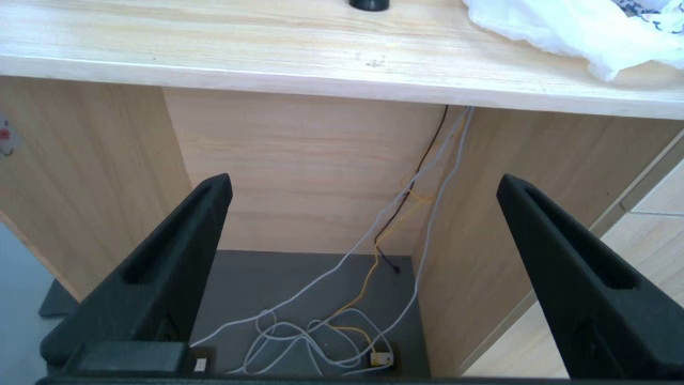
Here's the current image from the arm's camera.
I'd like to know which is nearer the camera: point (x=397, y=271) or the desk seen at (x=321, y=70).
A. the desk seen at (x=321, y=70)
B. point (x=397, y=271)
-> A. the desk seen at (x=321, y=70)
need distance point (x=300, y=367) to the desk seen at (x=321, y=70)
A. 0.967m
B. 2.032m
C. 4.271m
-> A. 0.967m
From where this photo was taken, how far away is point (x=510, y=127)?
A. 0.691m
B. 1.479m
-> A. 0.691m
